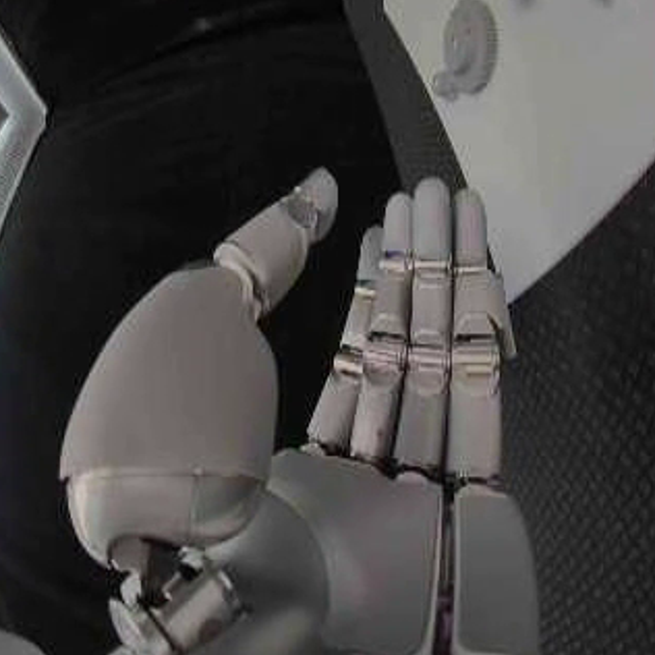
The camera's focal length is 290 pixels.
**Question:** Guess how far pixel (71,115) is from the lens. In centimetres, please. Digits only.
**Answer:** 97.2

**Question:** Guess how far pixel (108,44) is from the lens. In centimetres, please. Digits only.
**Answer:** 87.9

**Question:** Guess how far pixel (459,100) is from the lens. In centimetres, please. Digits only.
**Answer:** 20.9

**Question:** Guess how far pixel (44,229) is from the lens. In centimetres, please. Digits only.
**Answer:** 76.9

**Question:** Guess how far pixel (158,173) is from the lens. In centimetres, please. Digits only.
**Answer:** 87.3

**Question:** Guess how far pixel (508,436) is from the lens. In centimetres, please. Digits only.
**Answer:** 21.4

